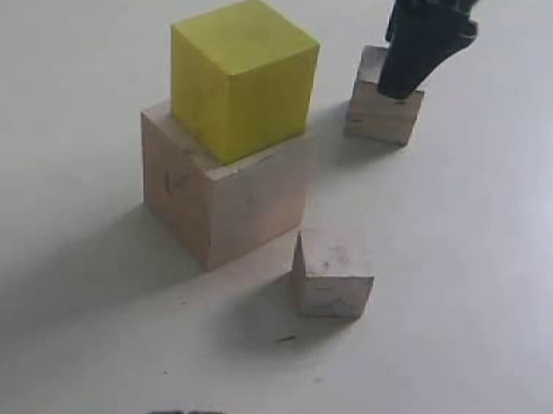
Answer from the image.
If someone said the large pale wooden cube seen at column 224, row 211 is to the right of the small cube seen at column 331, row 281 in this photo, would they be wrong?
Yes.
To swap the small cube seen at column 331, row 281 and the yellow cube seen at column 243, row 65, which way should someone at the camera slide the small cube seen at column 331, row 281, right or left?
Left.
